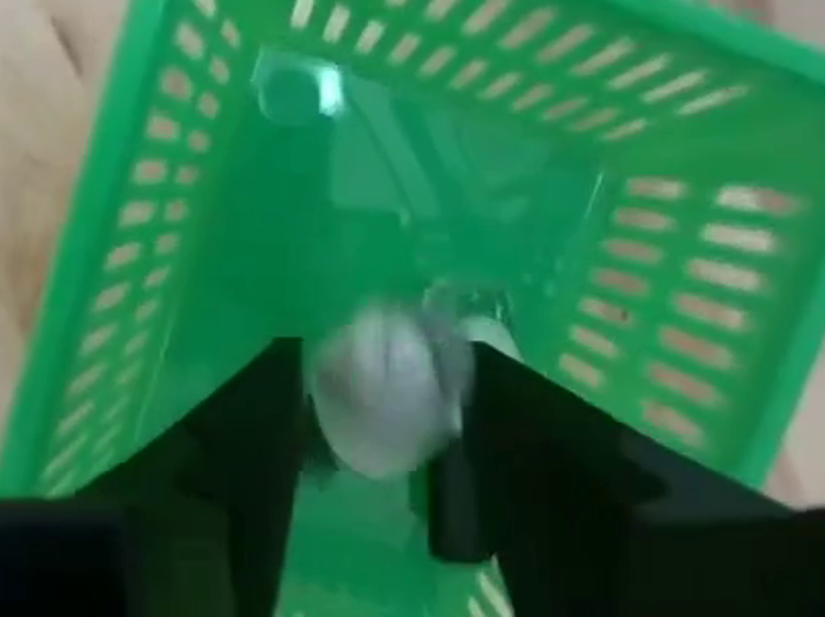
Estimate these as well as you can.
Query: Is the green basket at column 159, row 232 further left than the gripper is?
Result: yes
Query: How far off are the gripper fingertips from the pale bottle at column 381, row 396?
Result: roughly 1.2 centimeters
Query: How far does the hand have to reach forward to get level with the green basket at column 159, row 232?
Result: Estimated 1.8 centimeters.
